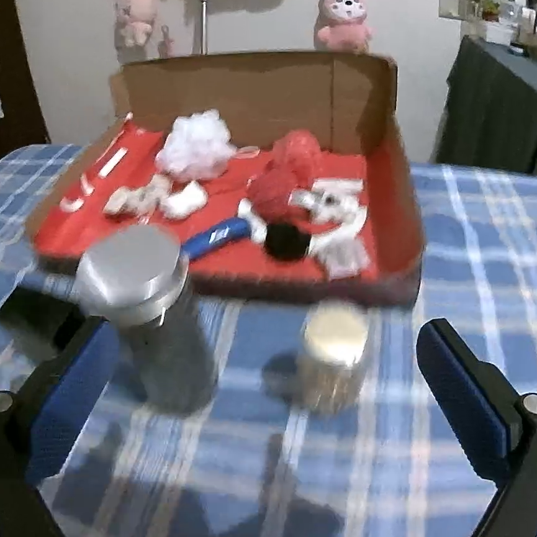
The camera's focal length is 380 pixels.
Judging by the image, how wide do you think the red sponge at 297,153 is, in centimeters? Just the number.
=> 5.8
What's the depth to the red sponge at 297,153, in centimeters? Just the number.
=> 42.0
